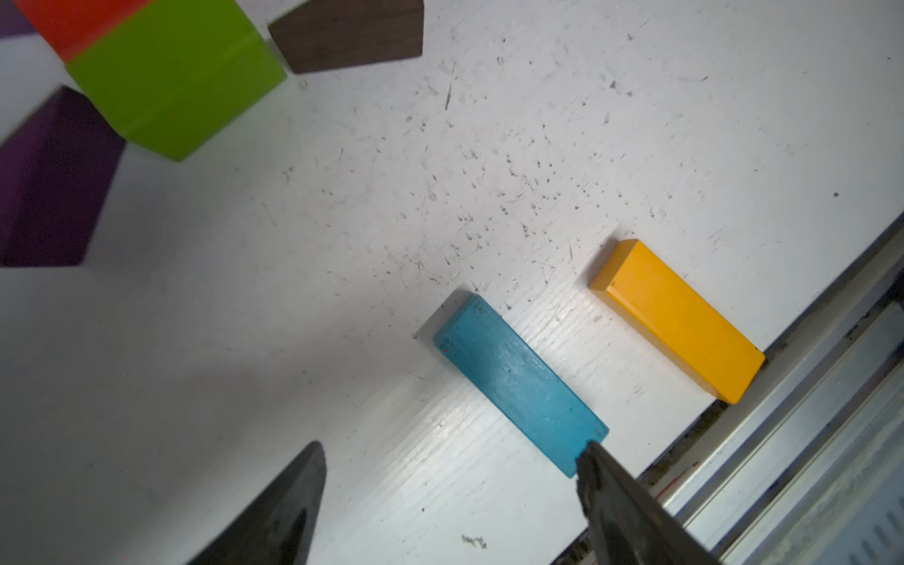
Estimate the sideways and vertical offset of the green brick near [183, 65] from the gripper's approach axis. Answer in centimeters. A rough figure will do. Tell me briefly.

It's 10 centimeters left and 10 centimeters up.

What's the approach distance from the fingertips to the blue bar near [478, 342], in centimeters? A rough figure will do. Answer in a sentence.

The remaining forward travel before the fingers are even with the blue bar near [478, 342] is 5 centimeters.

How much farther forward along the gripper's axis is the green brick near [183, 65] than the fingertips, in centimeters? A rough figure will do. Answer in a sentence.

Ignoring sideways offset, the green brick near [183, 65] is ahead of the fingertips along the gripper's pointing direction by 7 centimeters.

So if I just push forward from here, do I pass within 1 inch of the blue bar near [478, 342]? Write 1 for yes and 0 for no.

1

